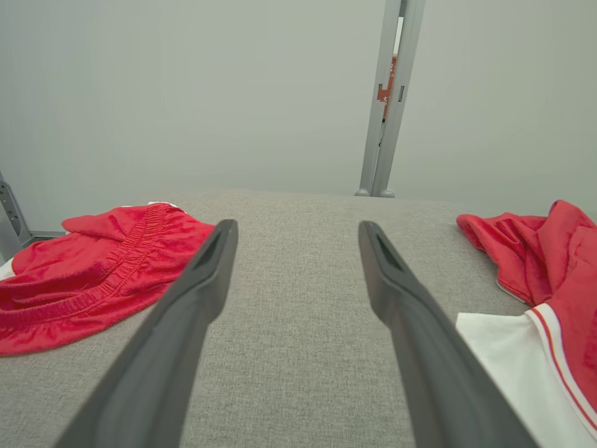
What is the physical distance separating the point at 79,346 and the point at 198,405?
110 mm

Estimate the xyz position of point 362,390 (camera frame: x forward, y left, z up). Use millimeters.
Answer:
(207, -43, -112)

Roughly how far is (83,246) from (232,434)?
246 mm

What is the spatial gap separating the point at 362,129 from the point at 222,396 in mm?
654

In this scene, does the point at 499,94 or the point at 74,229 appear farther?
the point at 499,94

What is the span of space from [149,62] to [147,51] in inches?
0.88

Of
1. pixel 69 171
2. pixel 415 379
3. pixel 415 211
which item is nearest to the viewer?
pixel 415 379

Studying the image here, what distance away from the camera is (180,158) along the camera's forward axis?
2.453 ft

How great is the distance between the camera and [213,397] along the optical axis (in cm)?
19.9

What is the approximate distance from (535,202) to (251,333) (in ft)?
2.95

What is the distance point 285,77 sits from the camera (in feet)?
2.17

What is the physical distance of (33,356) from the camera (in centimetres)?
21.6

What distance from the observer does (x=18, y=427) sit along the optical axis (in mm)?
175

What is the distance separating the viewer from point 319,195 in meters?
0.46

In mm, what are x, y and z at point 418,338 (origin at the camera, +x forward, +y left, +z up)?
(67, -26, -25)

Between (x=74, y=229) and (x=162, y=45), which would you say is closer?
(x=74, y=229)

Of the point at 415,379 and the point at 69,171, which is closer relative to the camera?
the point at 415,379

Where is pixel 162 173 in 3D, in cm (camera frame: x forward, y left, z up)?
(76.5, 35.0, 13.1)

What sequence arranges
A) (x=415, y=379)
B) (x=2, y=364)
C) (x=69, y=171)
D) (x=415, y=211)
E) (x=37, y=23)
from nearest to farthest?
(x=415, y=379)
(x=2, y=364)
(x=415, y=211)
(x=37, y=23)
(x=69, y=171)

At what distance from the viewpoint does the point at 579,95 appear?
2.225 ft

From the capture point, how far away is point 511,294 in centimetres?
28.4

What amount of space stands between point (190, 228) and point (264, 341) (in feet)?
0.42

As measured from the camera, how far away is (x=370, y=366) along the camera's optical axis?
22.1 cm
